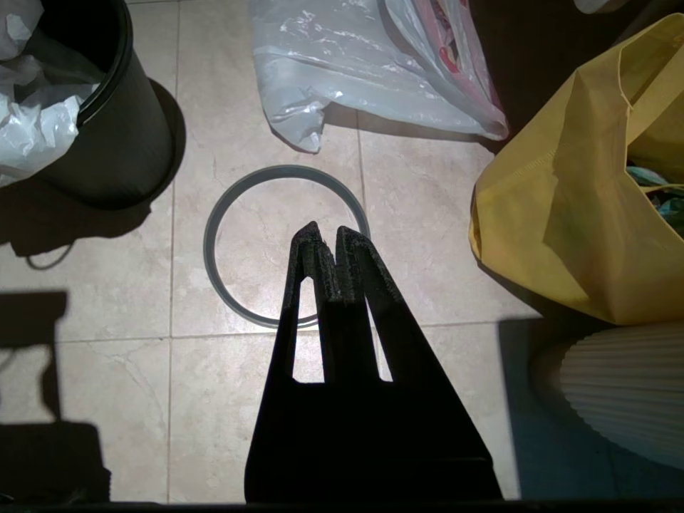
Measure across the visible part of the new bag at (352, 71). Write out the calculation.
Physical span ≈ 34.4 cm
Edge pixels: (257, 78), (485, 63)
Apparent span = sqrt((485 - 257)^2 + (78 - 63)^2) = 228 px
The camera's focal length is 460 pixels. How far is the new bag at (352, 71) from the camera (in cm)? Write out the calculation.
Depth = focal length * physical span / apparent span = 460 * 34.4 / 228 = 69.4 cm
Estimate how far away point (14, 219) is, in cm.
71.6
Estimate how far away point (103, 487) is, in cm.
62.2
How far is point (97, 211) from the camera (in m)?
0.715
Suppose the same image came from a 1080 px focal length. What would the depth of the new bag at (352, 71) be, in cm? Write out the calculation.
Depth = focal length * physical span / apparent span = 1080 * 34.4 / 228 = 162.9 cm
